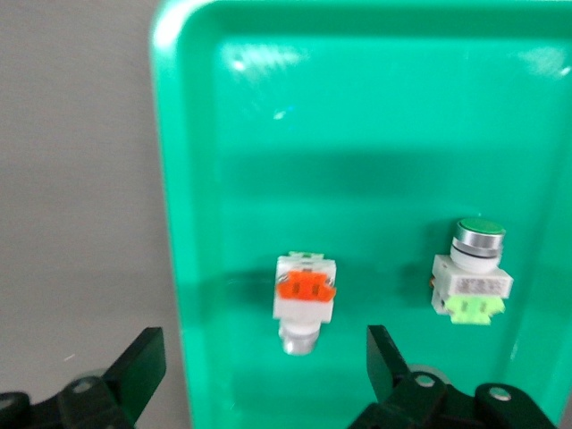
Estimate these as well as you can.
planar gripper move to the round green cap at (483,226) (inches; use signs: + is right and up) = (+5.1, +2.1)
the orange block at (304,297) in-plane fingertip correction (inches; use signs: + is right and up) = (+0.8, +0.4)
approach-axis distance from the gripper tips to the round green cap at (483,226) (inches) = 2.0
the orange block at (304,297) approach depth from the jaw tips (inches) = 2.0
